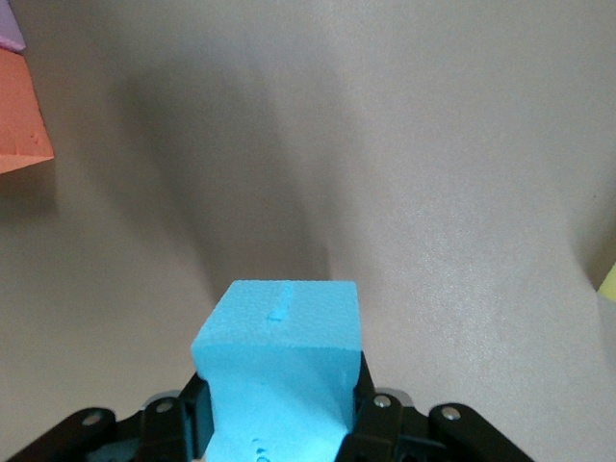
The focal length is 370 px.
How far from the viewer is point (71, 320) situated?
0.797 feet

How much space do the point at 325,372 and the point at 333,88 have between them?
5.86 inches

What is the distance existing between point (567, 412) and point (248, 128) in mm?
247

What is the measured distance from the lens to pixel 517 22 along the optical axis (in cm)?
18.9

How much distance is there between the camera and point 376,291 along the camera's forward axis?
0.22 meters

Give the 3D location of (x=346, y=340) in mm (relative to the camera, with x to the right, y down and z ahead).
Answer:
(12, 37, 127)

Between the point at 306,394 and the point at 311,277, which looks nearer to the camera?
the point at 306,394

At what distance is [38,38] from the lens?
0.715 ft

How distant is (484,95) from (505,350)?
0.14 meters

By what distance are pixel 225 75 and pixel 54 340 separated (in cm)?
20.6

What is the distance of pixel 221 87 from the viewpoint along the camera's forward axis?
0.686ft

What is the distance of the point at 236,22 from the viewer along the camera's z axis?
0.20 metres

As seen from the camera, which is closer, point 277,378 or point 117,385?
point 277,378

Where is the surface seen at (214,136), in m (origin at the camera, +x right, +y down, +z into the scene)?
(-0.055, -0.055, 0.214)

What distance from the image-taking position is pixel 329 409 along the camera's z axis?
126 millimetres

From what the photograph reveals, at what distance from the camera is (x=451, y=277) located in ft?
0.69

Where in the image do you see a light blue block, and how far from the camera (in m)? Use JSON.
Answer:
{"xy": [279, 371], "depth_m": 0.125}

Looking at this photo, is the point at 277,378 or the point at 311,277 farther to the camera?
the point at 311,277
